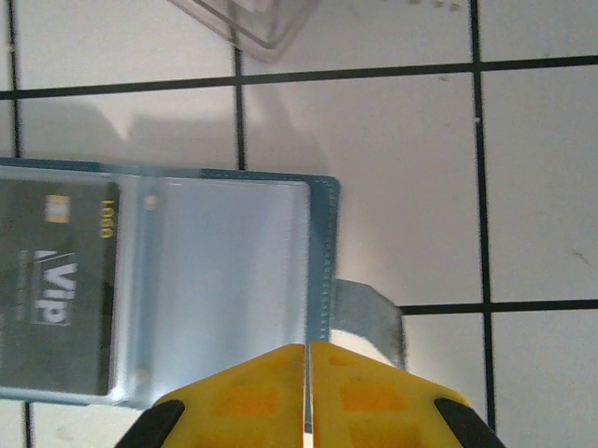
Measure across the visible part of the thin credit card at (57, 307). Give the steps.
True size ≈ 8.5 cm
Edge pixels: (57, 390), (59, 182)
Size in pixels = √((59 − 57)² + (390 − 182)²) = 208 px
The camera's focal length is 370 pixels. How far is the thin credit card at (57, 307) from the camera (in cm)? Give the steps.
Distance from the camera = focal length × true size ÷ size in pixels = 370 × 8.5 ÷ 208 = 15.1 cm
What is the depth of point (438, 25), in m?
0.152
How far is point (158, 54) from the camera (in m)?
0.158
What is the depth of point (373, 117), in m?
0.154
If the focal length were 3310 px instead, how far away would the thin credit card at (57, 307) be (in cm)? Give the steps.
Distance from the camera = focal length × true size ÷ size in pixels = 3310 × 8.5 ÷ 208 = 135.3 cm
